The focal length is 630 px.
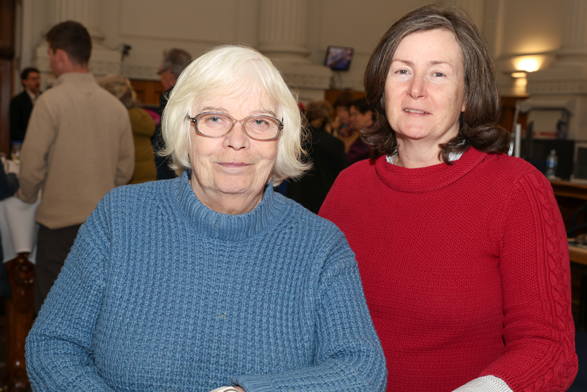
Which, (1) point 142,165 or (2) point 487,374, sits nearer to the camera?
(2) point 487,374

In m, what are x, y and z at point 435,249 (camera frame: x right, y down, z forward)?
(0.33, 0.13, 1.47)

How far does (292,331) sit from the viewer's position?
1.31 m

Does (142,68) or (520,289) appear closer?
(520,289)

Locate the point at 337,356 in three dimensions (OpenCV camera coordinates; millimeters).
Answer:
(89, 326, 1272)

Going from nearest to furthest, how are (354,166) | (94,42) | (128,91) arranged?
(354,166)
(128,91)
(94,42)

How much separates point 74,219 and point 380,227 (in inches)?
86.0

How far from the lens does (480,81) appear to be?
4.99ft

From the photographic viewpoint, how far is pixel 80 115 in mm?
3312

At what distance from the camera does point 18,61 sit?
8.25m

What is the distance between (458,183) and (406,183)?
0.13 meters

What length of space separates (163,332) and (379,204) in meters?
0.65

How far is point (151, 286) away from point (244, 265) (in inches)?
7.9

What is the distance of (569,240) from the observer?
360 centimetres

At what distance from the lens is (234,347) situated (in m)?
1.28

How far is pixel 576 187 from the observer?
607cm

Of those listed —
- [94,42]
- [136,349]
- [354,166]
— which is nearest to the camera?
[136,349]

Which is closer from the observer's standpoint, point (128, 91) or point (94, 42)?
point (128, 91)

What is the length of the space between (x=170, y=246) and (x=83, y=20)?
303 inches

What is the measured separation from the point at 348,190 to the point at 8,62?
26.3 feet

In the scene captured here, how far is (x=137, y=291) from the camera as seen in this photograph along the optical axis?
1282 millimetres

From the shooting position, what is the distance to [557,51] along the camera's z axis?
9.53m

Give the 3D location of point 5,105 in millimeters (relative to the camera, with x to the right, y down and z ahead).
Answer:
(-3970, -1250, 8506)
